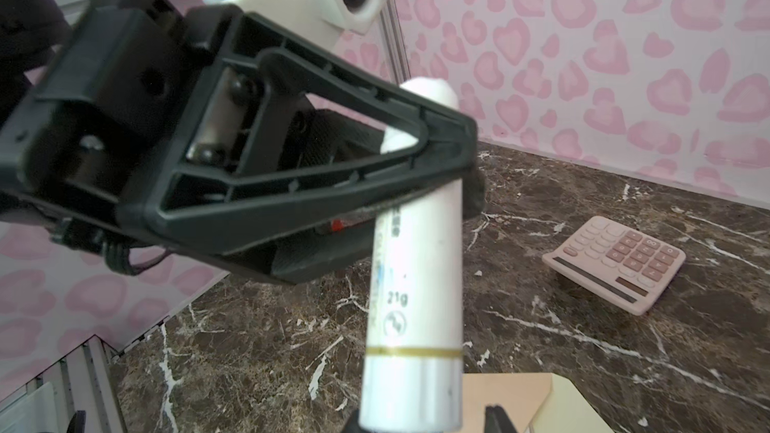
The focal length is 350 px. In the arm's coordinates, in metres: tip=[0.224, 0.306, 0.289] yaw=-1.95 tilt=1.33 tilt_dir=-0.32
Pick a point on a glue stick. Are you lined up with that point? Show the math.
Glue stick: pixel (412, 376)
Going straight down, the gripper lands at: (420, 398)
Gap right in the picture ≈ 0.002 m
Gap up in the picture ≈ -0.003 m
Picture right, in the arm's axes = (cos(yaw), sin(yaw)) = (cos(-1.95), sin(-1.95)) = (-0.370, -0.929)
Picture up, in the arm's axes = (-sin(yaw), cos(yaw)) = (0.929, -0.370)
Move = gap right * picture right + gap up * picture up = 0.002 * (-0.370, -0.929) + (-0.003) * (0.929, -0.370) = (-0.004, -0.001) m
Target = tip + move = (0.224, 0.306) + (-0.004, -0.001) = (0.220, 0.305) m
Distance to move = sqrt((-0.004)^2 + (-0.001)^2) = 0.004 m
Lined up (within 0.02 m)? 0.004 < 0.02, so yes
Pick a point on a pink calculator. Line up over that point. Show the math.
Pink calculator: pixel (611, 258)
Going straight down, the gripper lands at: (420, 398)
Gap right in the picture ≈ 0.180 m
Gap up in the picture ≈ 0.244 m
Picture right, in the arm's axes = (cos(yaw), sin(yaw)) = (cos(-1.95), sin(-1.95)) = (-0.370, -0.929)
Picture up, in the arm's axes = (-sin(yaw), cos(yaw)) = (0.929, -0.370)
Move = gap right * picture right + gap up * picture up = 0.180 * (-0.370, -0.929) + 0.244 * (0.929, -0.370) = (0.160, -0.258) m
Target = tip + move = (0.224, 0.306) + (0.160, -0.258) = (0.384, 0.048) m
Distance to move = sqrt(0.160^2 + (-0.258)^2) = 0.304 m
Lined up to begin with (within 0.02 m)? 0.304 >= 0.02, so no
